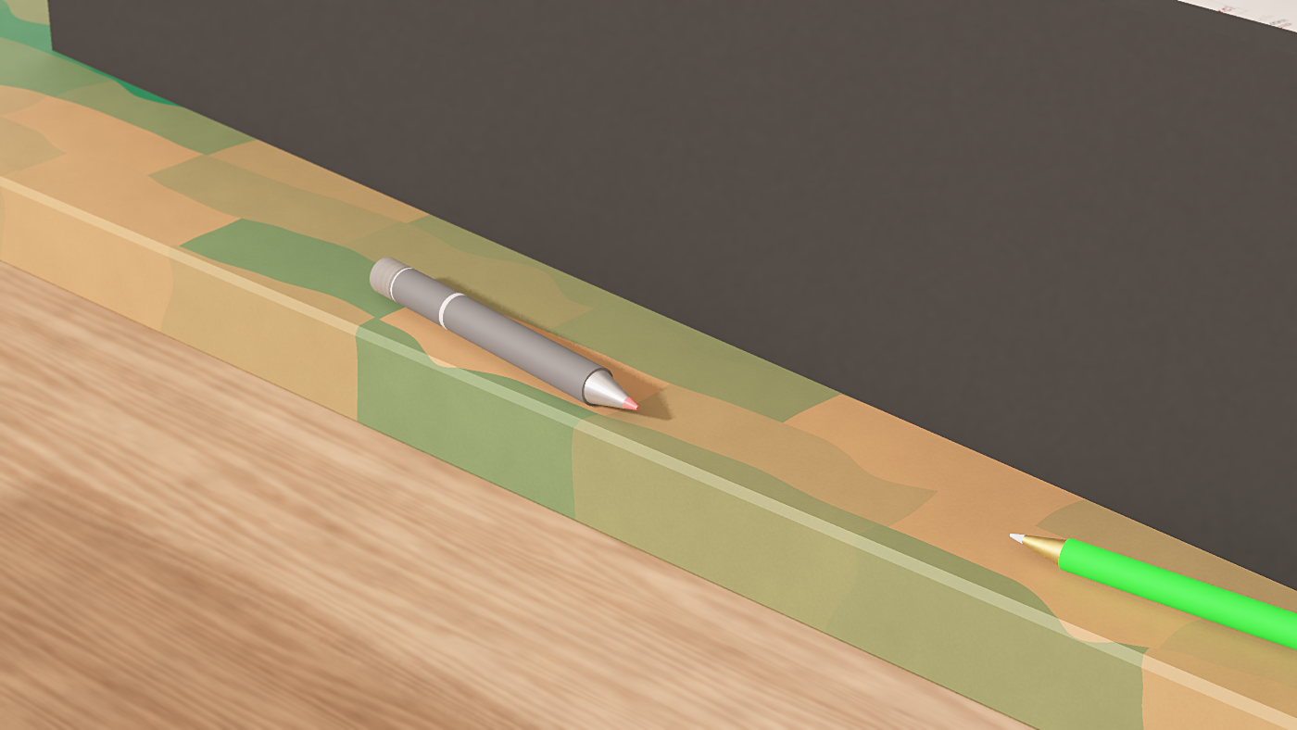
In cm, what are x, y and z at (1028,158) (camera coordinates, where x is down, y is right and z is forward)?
(-4.7, 8.7, 57.7)

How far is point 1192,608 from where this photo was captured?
0.543 meters

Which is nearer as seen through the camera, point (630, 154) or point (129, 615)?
point (630, 154)

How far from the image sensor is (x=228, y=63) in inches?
31.78

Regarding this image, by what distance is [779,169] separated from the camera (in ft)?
2.090

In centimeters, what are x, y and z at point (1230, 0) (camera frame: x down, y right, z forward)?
(-12.9, 20.5, 88.7)

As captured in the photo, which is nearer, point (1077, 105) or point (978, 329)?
point (1077, 105)

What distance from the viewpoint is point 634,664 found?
208.5 centimetres

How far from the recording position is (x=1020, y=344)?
59.5 centimetres

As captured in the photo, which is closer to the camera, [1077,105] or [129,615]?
[1077,105]

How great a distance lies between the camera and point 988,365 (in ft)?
1.984

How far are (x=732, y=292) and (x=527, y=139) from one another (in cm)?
8.4

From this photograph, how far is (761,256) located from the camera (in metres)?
0.651

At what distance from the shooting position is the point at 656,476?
0.615 m

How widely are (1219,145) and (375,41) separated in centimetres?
29.5

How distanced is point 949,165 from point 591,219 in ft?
0.441

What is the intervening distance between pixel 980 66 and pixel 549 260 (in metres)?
0.177
